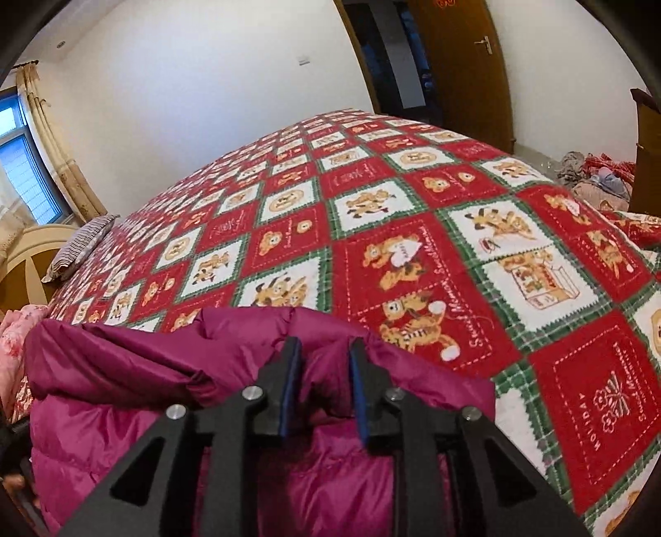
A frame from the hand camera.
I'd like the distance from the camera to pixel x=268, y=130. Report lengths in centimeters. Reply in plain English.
Seen from the camera, pixel x=268, y=130 lies at a depth of 172.1 cm.
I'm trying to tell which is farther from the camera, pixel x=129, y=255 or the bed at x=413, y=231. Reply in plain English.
In this photo, of pixel x=129, y=255 and the bed at x=413, y=231, the more distant one is pixel x=129, y=255.
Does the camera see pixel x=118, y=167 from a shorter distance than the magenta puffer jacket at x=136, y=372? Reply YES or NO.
NO.
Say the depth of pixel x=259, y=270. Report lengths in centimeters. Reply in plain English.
Looking through the camera, pixel x=259, y=270 is about 23.4 cm away.
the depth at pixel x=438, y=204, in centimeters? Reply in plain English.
Measured from the camera, pixel x=438, y=204 is 21.2 cm away.
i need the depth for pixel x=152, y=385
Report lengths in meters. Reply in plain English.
From where the picture was taken, pixel x=152, y=385 is about 0.106 m away.
